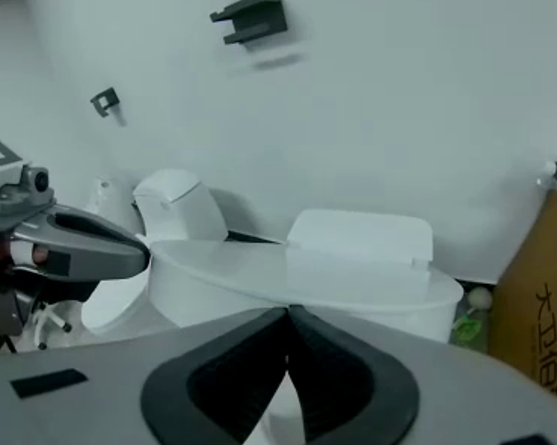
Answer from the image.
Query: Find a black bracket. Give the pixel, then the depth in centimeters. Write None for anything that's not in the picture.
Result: <252, 18>, 48 cm
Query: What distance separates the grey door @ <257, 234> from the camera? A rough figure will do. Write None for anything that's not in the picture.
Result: None
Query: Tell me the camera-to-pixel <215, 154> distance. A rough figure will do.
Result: approx. 98 cm
